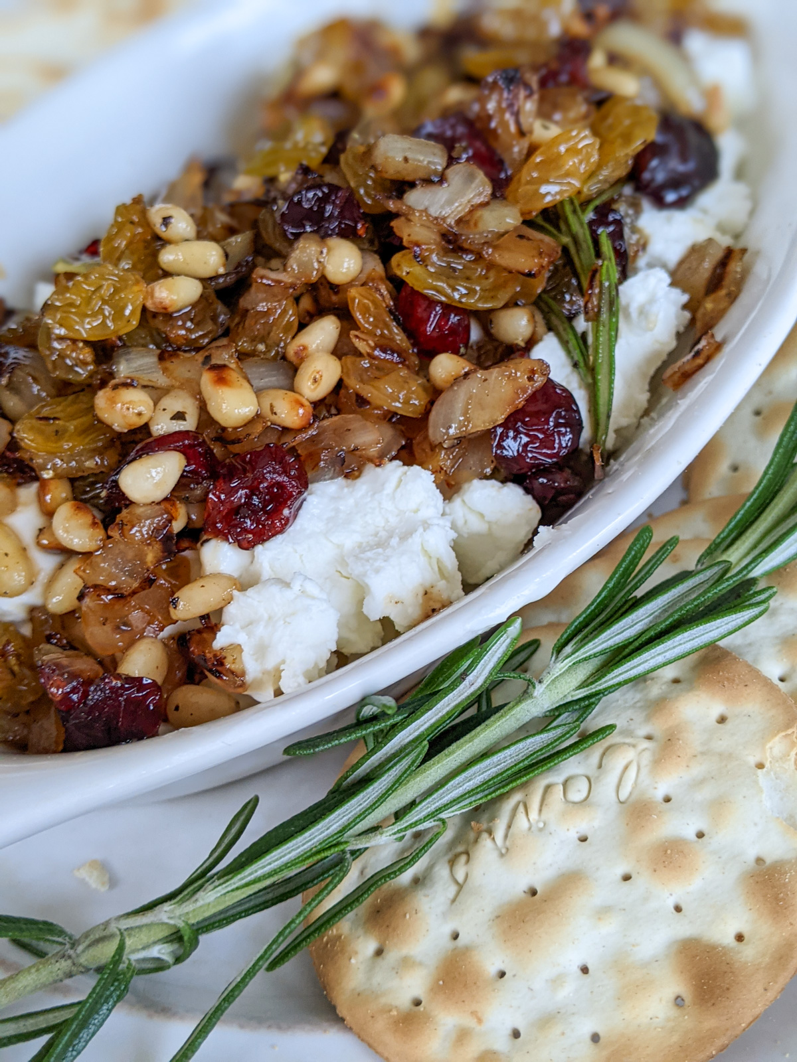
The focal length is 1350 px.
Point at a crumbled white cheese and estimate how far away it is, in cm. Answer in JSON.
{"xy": [350, 561], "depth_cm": 20.2}
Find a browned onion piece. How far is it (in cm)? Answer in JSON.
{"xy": [485, 398], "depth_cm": 20.4}
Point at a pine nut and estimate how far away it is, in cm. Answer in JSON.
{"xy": [199, 705], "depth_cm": 20.1}
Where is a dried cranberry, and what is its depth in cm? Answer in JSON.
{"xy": [190, 472], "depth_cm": 20.4}
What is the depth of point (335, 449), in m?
0.206
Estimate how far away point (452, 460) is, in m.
0.210
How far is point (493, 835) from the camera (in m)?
0.200
